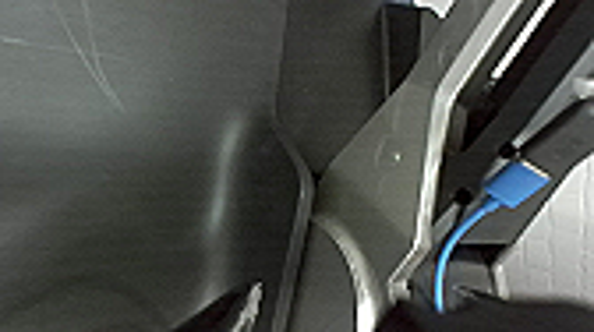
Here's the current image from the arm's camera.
the point at (167,44) range from camera: 0.173 m
viewer distance to the point at (118,19): 0.157 m
camera range to the point at (44,61): 0.138 m
camera-nearest of the point at (93,249) and the point at (274,185): The point at (93,249)
greater camera distance (the point at (316,65), the point at (104,86)): The point at (316,65)
dist the point at (167,44) to the point at (316,65): 0.153 m
